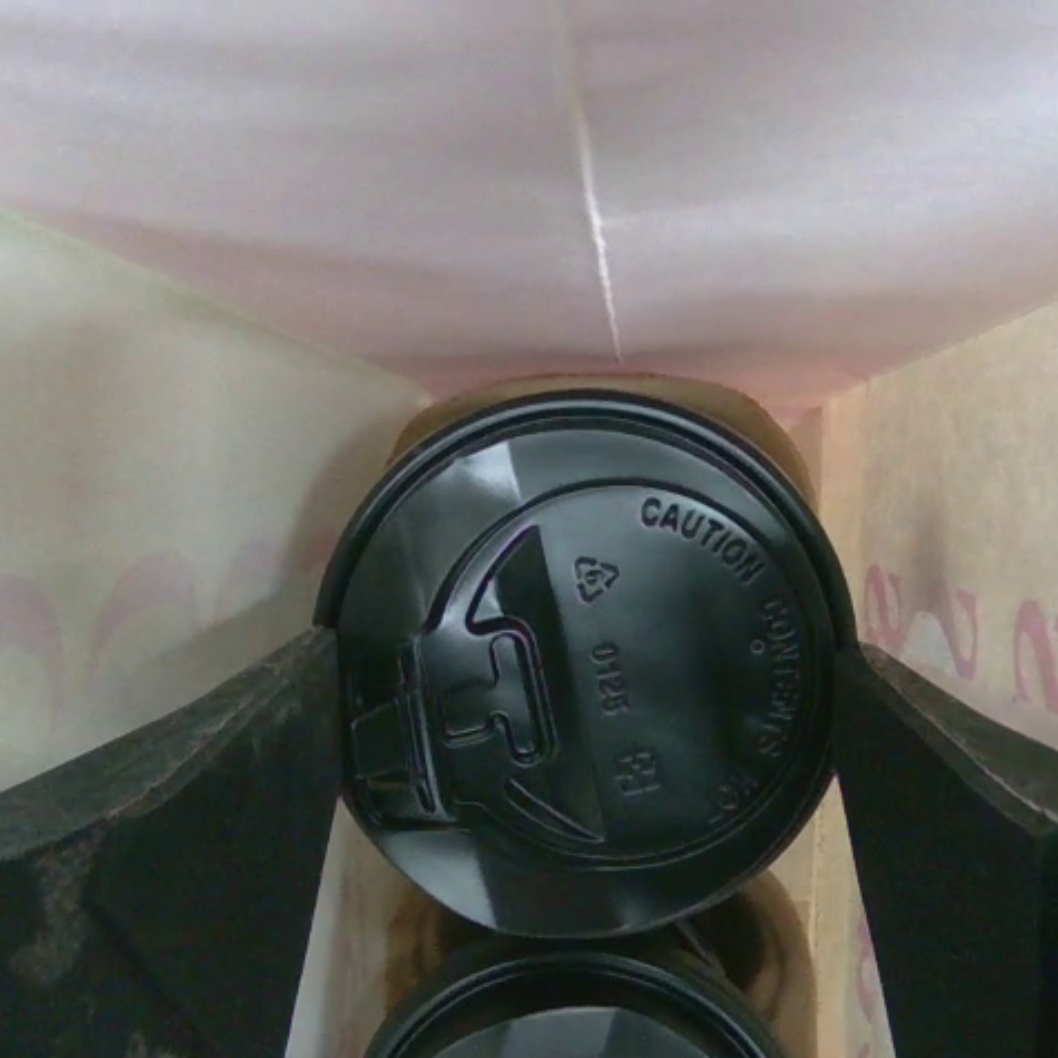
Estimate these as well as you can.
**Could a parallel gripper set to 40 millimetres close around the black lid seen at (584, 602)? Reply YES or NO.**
NO

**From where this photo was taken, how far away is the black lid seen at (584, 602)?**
145 millimetres

